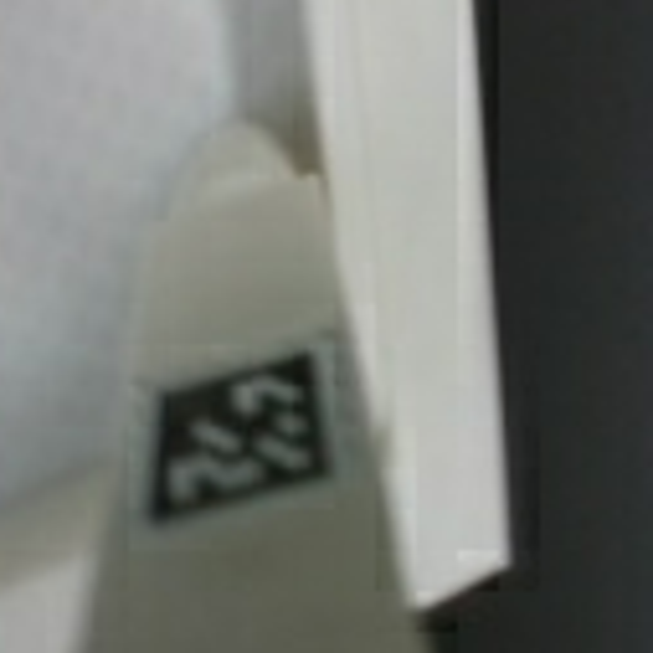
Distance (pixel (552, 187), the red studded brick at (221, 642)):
no red studded brick in view
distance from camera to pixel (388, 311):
0.16 meters
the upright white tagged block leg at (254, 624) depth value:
0.07 meters
